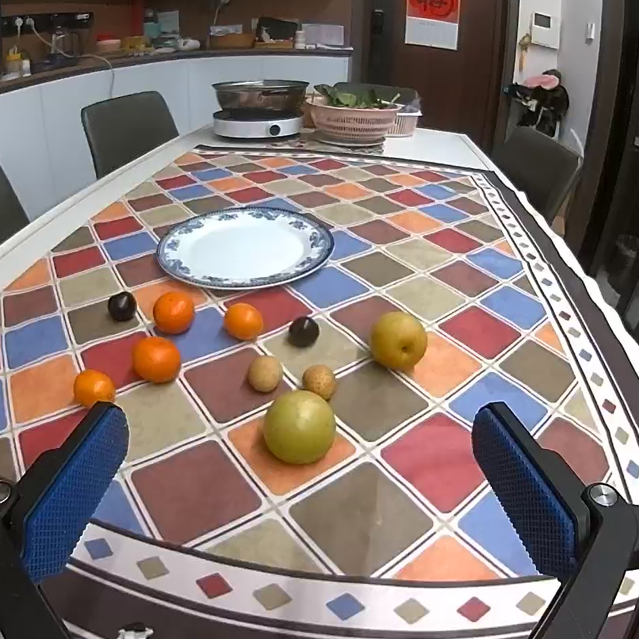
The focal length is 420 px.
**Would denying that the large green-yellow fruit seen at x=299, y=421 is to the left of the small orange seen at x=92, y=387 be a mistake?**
No

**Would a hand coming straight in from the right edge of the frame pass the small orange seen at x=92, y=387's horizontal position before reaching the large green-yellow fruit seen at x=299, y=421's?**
No

